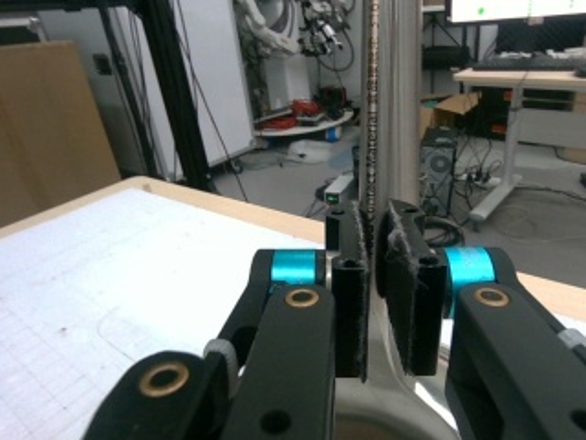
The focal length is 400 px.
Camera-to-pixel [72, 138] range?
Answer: ~193 centimetres
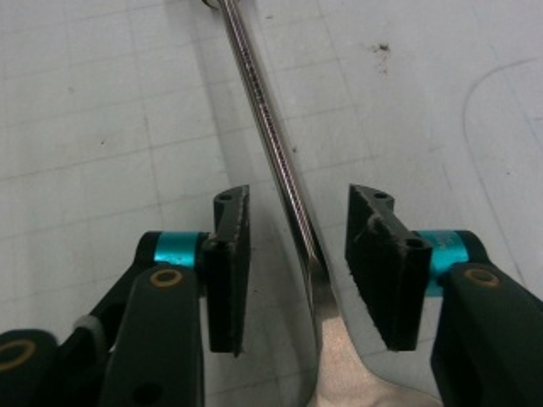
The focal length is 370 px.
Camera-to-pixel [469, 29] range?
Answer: ~13 centimetres
